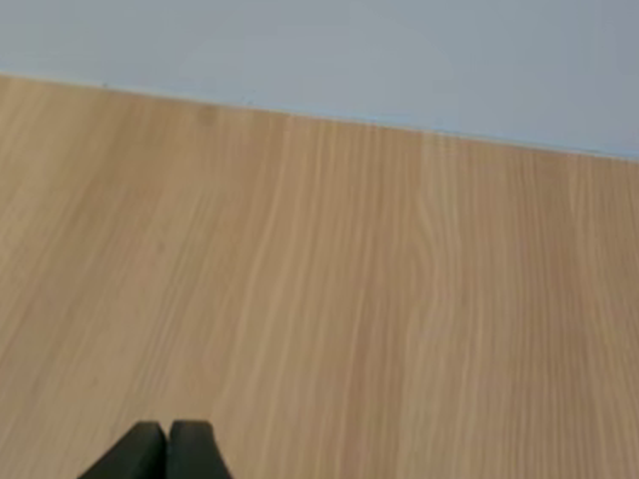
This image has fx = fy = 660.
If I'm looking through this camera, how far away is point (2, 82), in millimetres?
I'd estimate 417 millimetres.
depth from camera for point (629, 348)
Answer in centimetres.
Maybe 32.6 centimetres.
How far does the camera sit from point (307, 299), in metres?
Approximately 0.327 metres.
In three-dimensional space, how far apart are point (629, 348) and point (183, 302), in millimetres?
It comes to 214 millimetres.
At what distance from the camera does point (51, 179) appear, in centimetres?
About 36.5 centimetres.
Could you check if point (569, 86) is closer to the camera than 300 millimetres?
no
